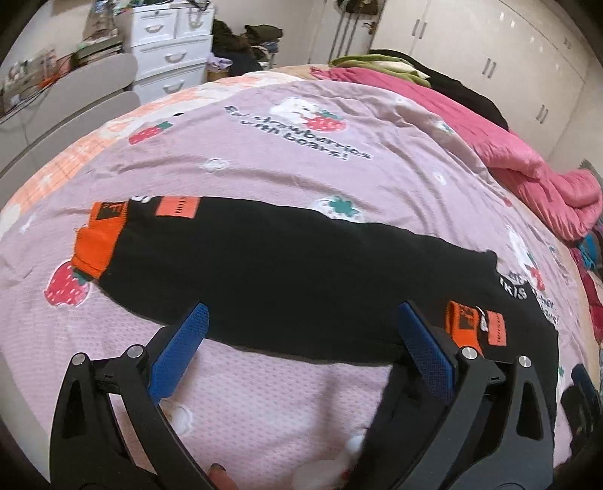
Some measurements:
the spot at pixel [132, 131] depth (from camera)	27.5 centimeters
closer one (the spot at pixel [237, 152], the spot at pixel [423, 338])	the spot at pixel [423, 338]
viewer distance to the spot at pixel [409, 328]	9.6 centimeters
distant one of the spot at pixel [156, 287], the spot at pixel [366, 186]	the spot at pixel [366, 186]
the spot at pixel [348, 226] depth from viewpoint	23.2 centimeters
